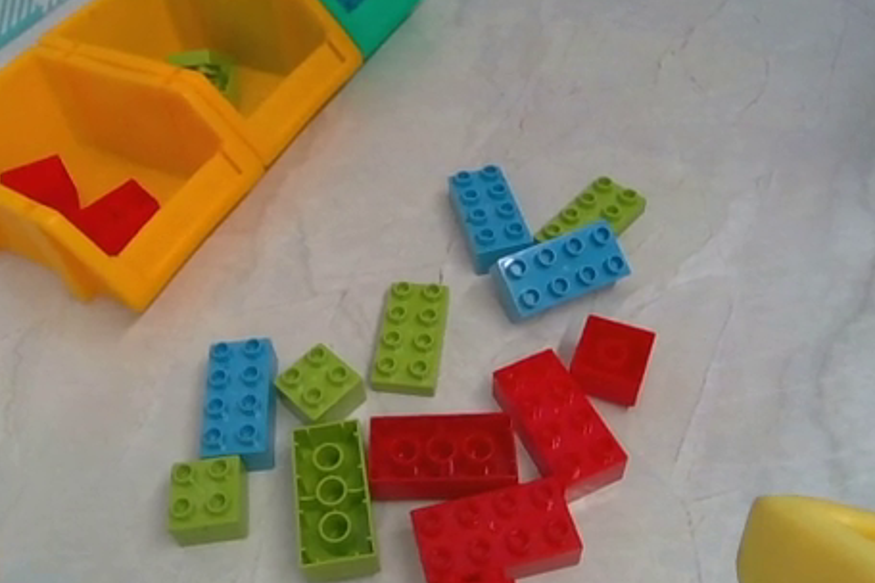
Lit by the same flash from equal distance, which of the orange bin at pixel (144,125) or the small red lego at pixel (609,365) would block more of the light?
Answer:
the orange bin
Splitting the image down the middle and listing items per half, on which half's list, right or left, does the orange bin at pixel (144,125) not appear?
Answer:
right
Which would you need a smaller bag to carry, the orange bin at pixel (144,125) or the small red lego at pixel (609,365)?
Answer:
the small red lego
